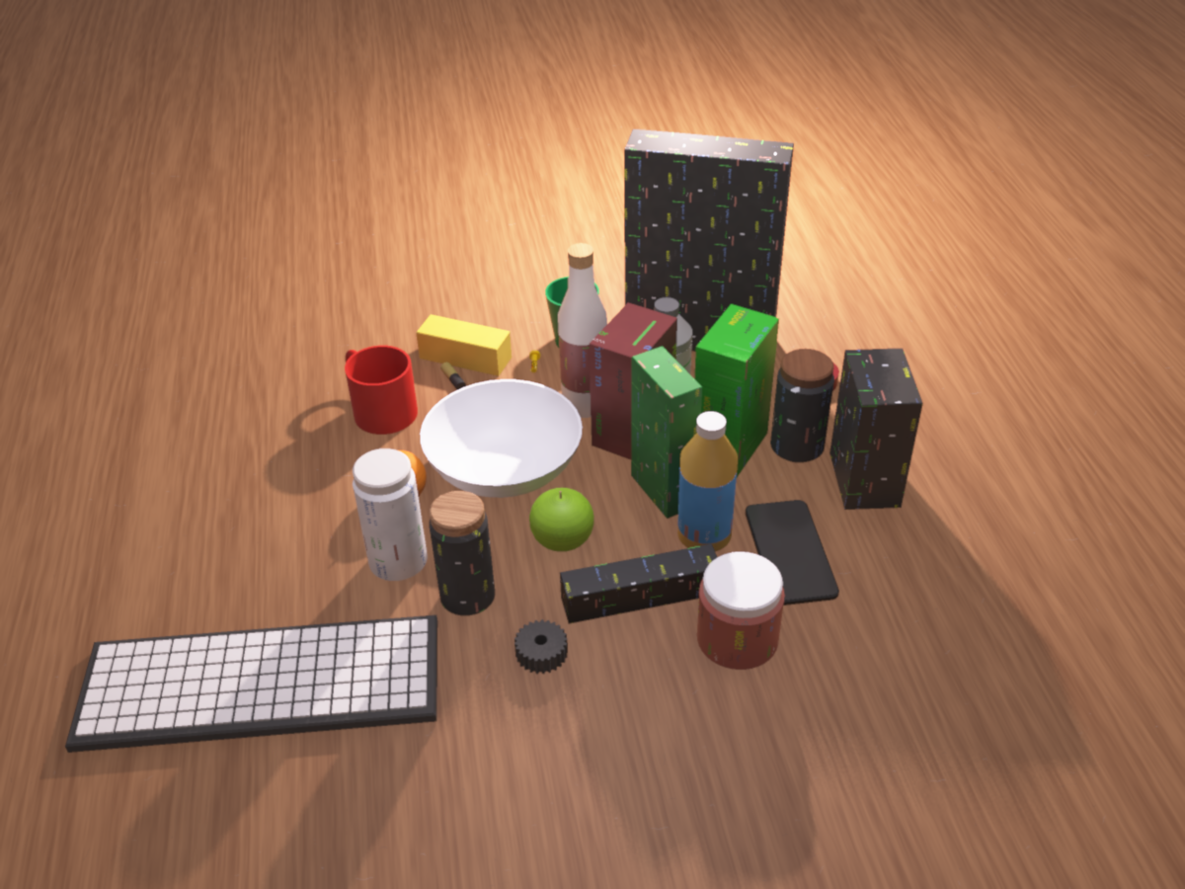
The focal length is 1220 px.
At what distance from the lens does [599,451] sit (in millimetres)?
1502

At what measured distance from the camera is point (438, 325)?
1630 millimetres

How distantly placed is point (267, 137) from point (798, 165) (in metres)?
0.925

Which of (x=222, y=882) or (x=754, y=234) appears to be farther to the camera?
(x=754, y=234)

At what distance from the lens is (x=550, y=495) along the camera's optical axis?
1.351 m

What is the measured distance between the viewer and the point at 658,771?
115.8 cm

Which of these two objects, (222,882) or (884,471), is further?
(884,471)

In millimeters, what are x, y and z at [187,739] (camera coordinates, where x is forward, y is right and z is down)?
(1187, -395, 288)

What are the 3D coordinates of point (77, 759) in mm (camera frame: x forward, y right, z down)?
(1181, -500, 305)

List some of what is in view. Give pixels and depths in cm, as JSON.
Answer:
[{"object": "bowl", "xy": [501, 437], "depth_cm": 151.7}, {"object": "jar", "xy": [802, 405], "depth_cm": 141.4}]

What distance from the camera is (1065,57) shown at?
91.56 inches

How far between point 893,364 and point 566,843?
24.92 inches

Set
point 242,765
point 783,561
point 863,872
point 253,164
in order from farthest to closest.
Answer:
1. point 253,164
2. point 783,561
3. point 242,765
4. point 863,872

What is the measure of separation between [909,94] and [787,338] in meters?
0.802

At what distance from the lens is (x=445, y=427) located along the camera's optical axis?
1.492 m

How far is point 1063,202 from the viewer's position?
75.81 inches

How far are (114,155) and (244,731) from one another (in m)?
1.295

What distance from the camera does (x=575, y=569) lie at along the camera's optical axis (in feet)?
4.258
